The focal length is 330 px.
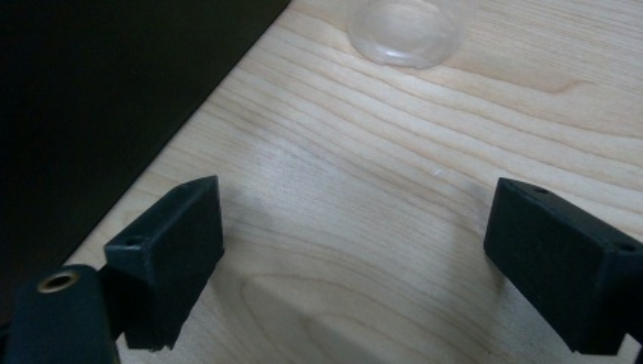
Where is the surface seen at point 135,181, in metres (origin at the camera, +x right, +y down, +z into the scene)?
(-0.063, 0.000, 0.111)

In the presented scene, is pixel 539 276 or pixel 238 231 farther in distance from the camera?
pixel 238 231

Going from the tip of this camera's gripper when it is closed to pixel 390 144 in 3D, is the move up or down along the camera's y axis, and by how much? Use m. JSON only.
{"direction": "up", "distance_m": 0.020}

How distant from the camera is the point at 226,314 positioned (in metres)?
0.092

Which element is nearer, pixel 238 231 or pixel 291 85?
pixel 238 231

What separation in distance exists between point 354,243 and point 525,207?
4.7cm

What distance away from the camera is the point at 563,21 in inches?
5.74

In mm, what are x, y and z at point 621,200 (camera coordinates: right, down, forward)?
(98, 6, 106)

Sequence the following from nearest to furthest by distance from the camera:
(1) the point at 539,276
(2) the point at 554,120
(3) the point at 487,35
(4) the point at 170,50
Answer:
(1) the point at 539,276
(4) the point at 170,50
(2) the point at 554,120
(3) the point at 487,35

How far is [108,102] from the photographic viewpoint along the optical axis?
8.9cm

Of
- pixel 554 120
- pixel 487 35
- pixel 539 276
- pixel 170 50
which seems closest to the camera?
pixel 539 276

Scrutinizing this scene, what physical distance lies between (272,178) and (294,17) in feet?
0.273

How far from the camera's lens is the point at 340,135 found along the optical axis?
11.9cm

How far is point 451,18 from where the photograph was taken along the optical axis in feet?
0.477

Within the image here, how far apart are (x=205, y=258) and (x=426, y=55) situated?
115 millimetres

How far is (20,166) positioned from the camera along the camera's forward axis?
0.075m

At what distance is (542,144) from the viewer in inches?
4.59

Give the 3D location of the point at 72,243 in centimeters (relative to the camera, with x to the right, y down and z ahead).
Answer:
(-7.4, 1.8, 9.7)

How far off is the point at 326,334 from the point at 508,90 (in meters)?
0.112

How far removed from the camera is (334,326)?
0.296 ft

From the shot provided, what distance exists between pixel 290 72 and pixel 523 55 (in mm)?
98

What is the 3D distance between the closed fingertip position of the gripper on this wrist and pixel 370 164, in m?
0.015

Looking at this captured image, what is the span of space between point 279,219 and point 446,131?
0.222ft

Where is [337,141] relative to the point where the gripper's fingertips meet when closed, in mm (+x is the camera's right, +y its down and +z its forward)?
(-3, -21, 6)

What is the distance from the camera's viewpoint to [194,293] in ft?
0.244

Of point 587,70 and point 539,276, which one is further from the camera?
point 587,70

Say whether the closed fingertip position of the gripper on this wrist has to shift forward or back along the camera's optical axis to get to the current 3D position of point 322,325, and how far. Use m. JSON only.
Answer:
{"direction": "back", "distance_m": 0.022}
